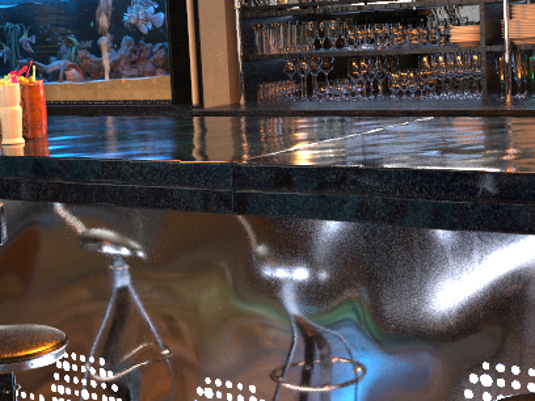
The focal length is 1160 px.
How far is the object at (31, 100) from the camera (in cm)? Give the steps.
Edge pixels: (31, 60), (36, 139)
Physical size ≈ 28.1 cm
Apparent size = sqrt((36 - 31)^2 + (139 - 60)^2) = 79 px
Distance from the camera = focal length * physical size / apparent size = 1160 * 28.1 / 79 = 412.6 cm
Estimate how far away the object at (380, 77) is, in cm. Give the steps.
Edge pixels: (377, 55), (386, 95)
Physical size ≈ 22.9 cm
Apparent size = sqrt((386 - 377)^2 + (95 - 55)^2) = 41 px
Distance from the camera = focal length * physical size / apparent size = 1160 * 22.9 / 41 = 647.9 cm
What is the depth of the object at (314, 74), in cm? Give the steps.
Edge pixels: (316, 56), (311, 95)
Physical size ≈ 22.9 cm
Apparent size = sqrt((316 - 311)^2 + (95 - 56)^2) = 39 px
Distance from the camera = focal length * physical size / apparent size = 1160 * 22.9 / 39 = 681.1 cm
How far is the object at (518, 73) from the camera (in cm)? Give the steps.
Edge pixels: (517, 49), (521, 96)
Physical size ≈ 23.4 cm
Apparent size = sqrt((521 - 517)^2 + (96 - 49)^2) = 47 px
Distance from the camera = focal length * physical size / apparent size = 1160 * 23.4 / 47 = 577.5 cm
